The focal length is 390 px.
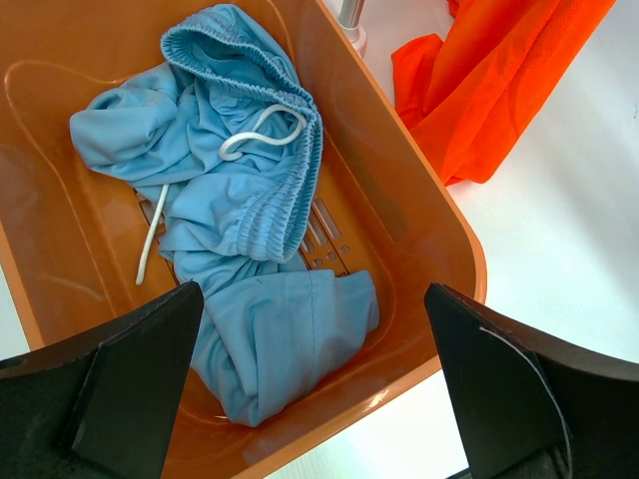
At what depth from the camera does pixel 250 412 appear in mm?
297

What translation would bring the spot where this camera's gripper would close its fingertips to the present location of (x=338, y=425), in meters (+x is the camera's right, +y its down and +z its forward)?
(0.012, 0.084, 0.069)

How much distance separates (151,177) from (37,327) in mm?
188

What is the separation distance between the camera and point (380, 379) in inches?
9.75

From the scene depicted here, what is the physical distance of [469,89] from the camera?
0.336 metres

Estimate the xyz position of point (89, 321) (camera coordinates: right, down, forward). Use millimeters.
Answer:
(-170, 58, 283)

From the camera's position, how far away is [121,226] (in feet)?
1.271

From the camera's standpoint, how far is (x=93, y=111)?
34.3 centimetres

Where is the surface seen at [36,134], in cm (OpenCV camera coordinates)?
(-25.0, -9.6, 33.7)

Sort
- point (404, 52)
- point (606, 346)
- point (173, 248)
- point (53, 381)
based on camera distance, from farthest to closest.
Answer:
point (404, 52), point (606, 346), point (173, 248), point (53, 381)

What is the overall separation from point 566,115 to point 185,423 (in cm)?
57.7

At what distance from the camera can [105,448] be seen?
0.083m

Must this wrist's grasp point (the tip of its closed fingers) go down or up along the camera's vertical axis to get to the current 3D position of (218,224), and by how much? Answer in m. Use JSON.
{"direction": "up", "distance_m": 0.036}

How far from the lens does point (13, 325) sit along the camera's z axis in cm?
36.7

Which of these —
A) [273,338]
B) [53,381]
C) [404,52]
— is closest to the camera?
[53,381]

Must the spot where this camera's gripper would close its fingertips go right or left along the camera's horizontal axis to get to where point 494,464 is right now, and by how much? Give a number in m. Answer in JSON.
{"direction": "right", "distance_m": 0.045}

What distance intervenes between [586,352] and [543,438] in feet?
0.068

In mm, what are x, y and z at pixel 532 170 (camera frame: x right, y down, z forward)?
(263, -91, 480)

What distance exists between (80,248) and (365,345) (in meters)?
0.263

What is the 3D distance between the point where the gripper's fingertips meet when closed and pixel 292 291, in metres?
0.197

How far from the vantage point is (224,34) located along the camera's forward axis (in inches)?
13.58

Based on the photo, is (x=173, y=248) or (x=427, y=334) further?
(x=173, y=248)

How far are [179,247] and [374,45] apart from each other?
0.371m

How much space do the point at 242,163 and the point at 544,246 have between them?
0.354 metres

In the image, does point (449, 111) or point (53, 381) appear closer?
point (53, 381)

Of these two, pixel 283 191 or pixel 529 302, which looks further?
pixel 529 302

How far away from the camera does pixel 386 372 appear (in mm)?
256
